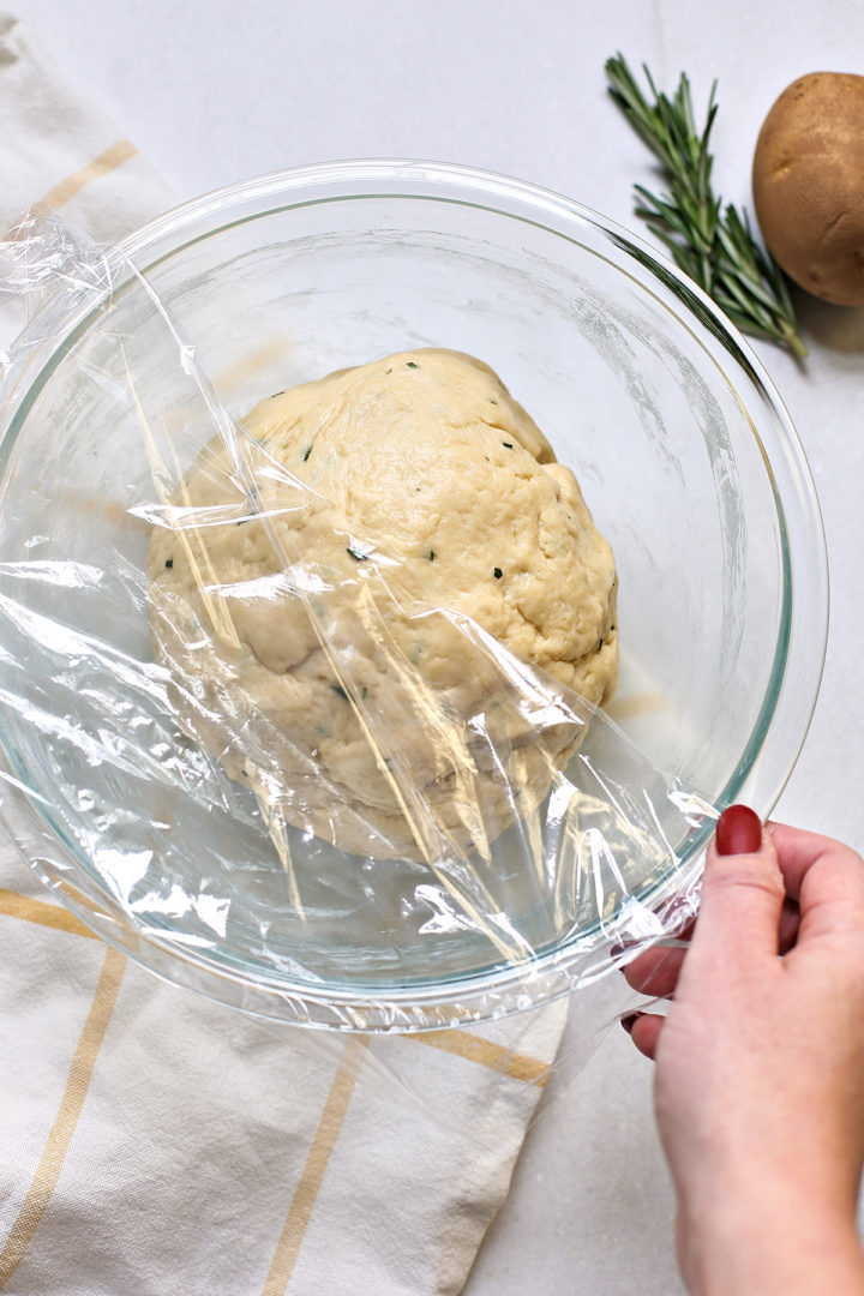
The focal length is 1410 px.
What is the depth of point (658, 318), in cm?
48.3
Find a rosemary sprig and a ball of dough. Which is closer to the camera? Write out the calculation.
Rosemary sprig: pixel (702, 210), depth ≈ 55.2 cm
Ball of dough: pixel (384, 606), depth ≈ 41.6 cm
Compare the depths: 41.6 < 55.2
Answer: ball of dough
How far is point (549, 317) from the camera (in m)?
0.51
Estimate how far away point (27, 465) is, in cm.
46.0
